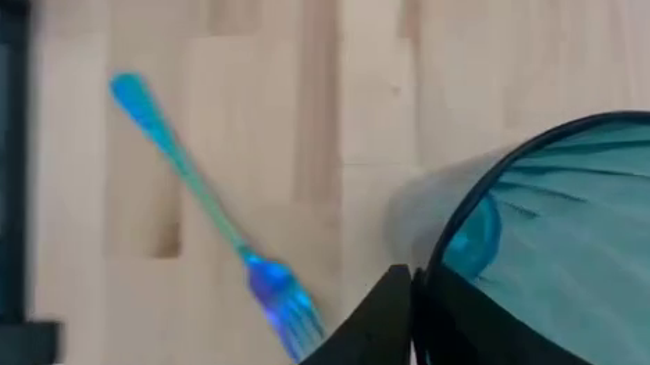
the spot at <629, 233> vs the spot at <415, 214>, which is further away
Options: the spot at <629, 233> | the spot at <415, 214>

the spot at <415, 214>

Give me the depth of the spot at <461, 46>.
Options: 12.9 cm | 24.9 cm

24.9 cm

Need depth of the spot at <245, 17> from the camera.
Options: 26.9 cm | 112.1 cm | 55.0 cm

26.9 cm

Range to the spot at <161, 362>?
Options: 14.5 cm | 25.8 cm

25.8 cm

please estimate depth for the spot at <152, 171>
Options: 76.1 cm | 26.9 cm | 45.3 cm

26.9 cm

